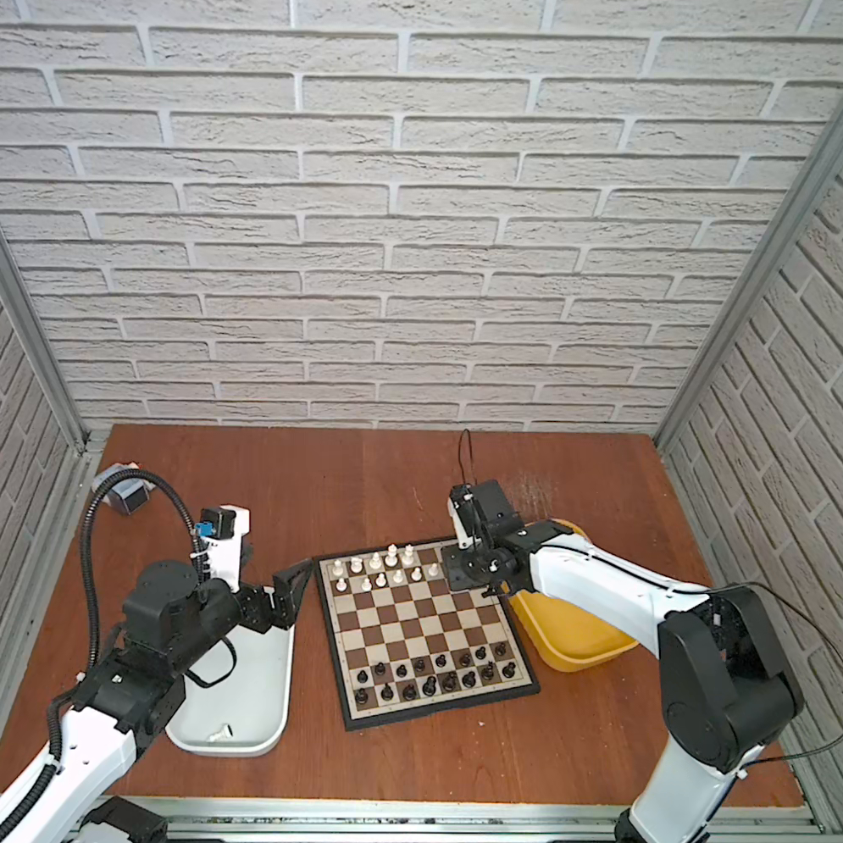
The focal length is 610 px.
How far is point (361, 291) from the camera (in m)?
1.04
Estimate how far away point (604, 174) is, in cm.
89.2
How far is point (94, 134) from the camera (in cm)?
84.5
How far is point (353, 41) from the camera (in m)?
0.76
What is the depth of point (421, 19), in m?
0.74
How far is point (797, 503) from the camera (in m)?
0.92
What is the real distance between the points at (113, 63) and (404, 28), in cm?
37.0
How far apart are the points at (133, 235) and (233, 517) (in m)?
0.57
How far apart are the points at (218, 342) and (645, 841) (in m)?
0.97
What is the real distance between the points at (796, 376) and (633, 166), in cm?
40.0
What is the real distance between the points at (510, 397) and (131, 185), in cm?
76.3
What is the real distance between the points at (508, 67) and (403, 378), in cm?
51.9
